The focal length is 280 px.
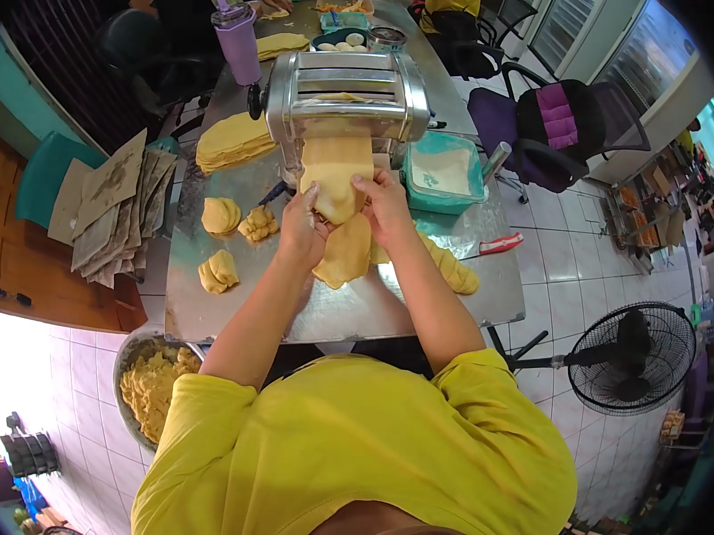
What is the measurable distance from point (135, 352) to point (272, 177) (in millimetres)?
658

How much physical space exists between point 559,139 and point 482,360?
0.93m

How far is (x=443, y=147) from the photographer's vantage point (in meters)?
0.49

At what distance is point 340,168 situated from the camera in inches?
14.62

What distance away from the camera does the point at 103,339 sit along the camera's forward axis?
3.012 ft

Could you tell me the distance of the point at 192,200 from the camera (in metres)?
0.48

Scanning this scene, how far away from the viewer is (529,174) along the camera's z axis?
0.84 m

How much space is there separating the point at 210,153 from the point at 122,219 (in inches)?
14.38

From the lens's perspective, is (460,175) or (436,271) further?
(460,175)

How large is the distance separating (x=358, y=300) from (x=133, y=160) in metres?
0.81

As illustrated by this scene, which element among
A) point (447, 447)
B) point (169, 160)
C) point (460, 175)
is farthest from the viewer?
point (169, 160)

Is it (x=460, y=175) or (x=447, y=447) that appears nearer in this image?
(x=447, y=447)

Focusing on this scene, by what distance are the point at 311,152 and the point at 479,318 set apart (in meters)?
0.40

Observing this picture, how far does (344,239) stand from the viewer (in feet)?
1.50

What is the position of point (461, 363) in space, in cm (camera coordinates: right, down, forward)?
(13.0, 11.7, 30.5)

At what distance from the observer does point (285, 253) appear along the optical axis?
0.33 metres

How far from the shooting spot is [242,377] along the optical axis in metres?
0.30

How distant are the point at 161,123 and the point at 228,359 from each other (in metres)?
1.72

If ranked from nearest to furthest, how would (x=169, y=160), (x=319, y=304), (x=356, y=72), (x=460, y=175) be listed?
(x=356, y=72) → (x=319, y=304) → (x=460, y=175) → (x=169, y=160)

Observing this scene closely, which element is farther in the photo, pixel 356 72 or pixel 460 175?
pixel 460 175

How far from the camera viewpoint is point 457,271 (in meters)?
0.45

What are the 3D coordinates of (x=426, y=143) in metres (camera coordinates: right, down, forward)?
(0.137, -0.241, 0.484)

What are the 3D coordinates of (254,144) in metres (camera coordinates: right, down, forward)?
(-0.213, -0.263, 0.510)
